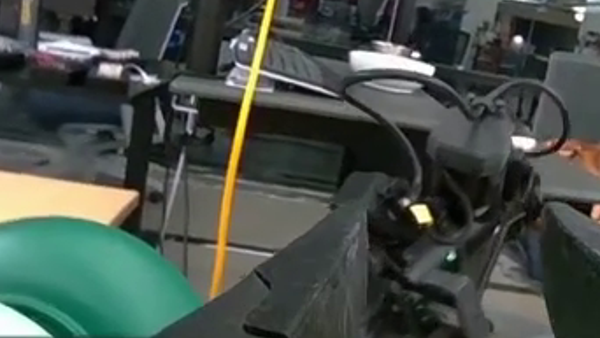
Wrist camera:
Estimate the camera's range to the spot at (465, 247).
Options: 0.423 m | 1.110 m | 0.685 m
0.423 m
The spot at (253, 200) — depth?
Options: 5.226 m | 18.387 m | 9.802 m | 2.786 m
2.786 m
What's the distance to the spot at (499, 170) from the camera position?
Options: 1.583 m | 0.803 m | 0.408 m | 0.207 m
0.408 m
what is distance between the spot at (311, 216) and the spot at (253, 200)
Options: 0.142 m | 0.286 m | 0.070 m
0.286 m
